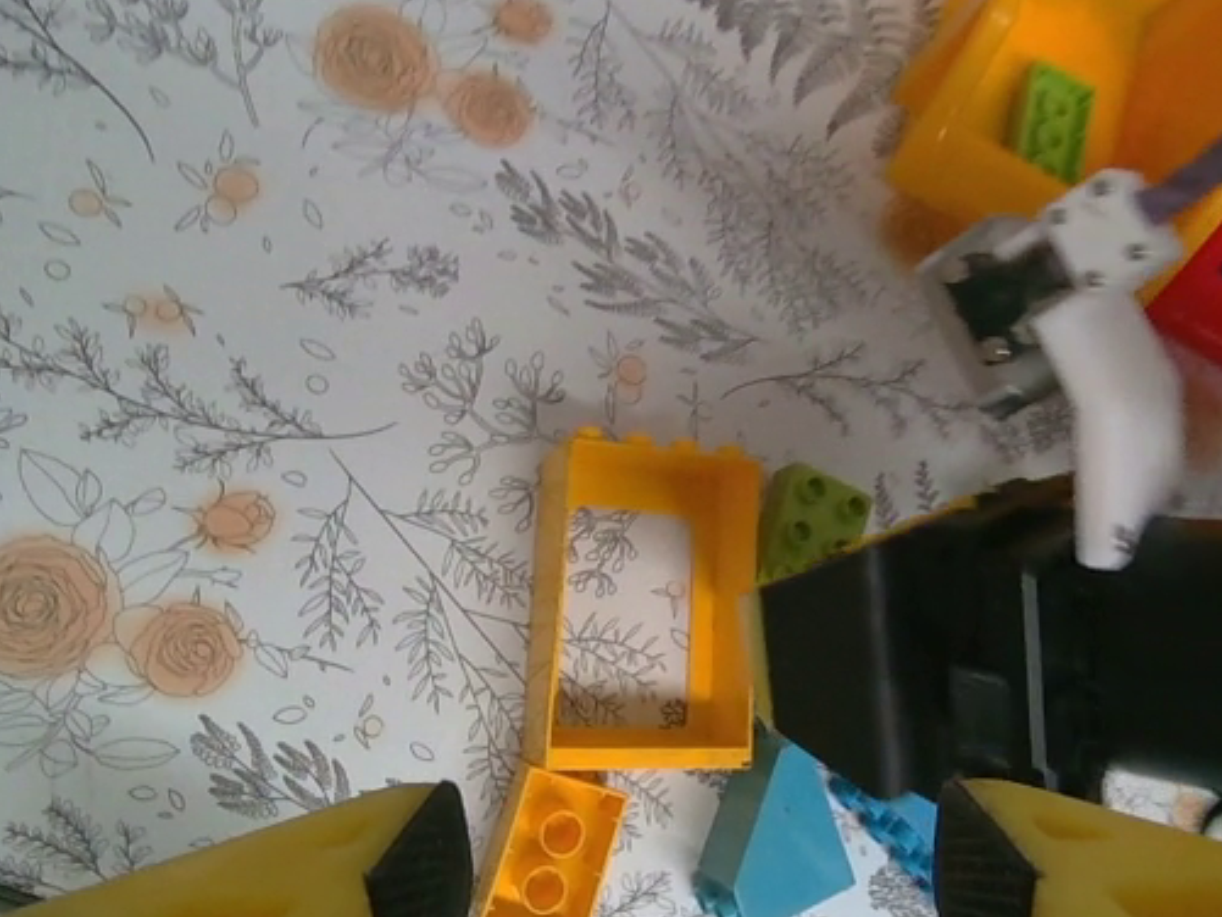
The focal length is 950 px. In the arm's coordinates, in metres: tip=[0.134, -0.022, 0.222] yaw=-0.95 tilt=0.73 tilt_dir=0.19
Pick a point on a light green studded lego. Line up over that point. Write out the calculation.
Light green studded lego: pixel (1052, 110)
Going straight down, the gripper lands at: (455, 719)
Gap right in the picture ≈ 0.238 m
Gap up in the picture ≈ 0.245 m
Picture right, in the arm's axes = (cos(yaw), sin(yaw)) = (cos(-0.95), sin(-0.95)) = (0.582, -0.813)
Picture up, in the arm's axes = (-sin(yaw), cos(yaw)) = (0.813, 0.582)
Move = gap right × picture right + gap up × picture up = 0.238 × (0.582, -0.813) + 0.245 × (0.813, 0.582) = (0.338, -0.051) m
New position = tip + move = (0.134, -0.022) + (0.338, -0.051) = (0.472, -0.073) m
Distance to move = √(0.338² + (-0.051)²) = 0.342 m
Lined up before moving (within 0.02 m)? 0.342 ≥ 0.02, so no
